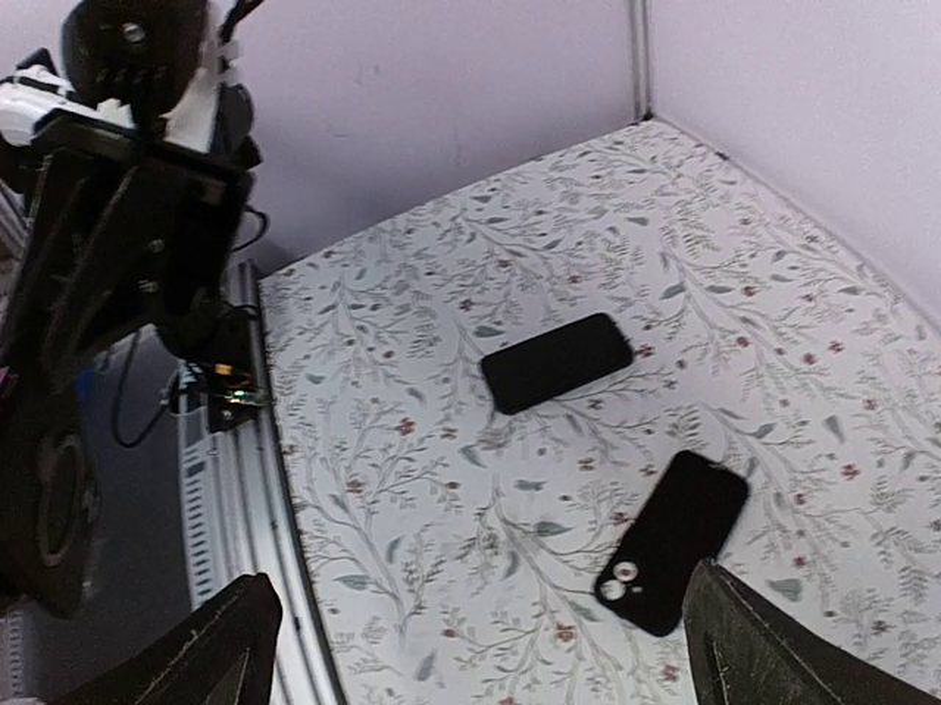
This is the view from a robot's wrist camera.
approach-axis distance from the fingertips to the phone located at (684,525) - 0.204 m
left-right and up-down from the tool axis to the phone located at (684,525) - 0.169 m right; 0.193 m down
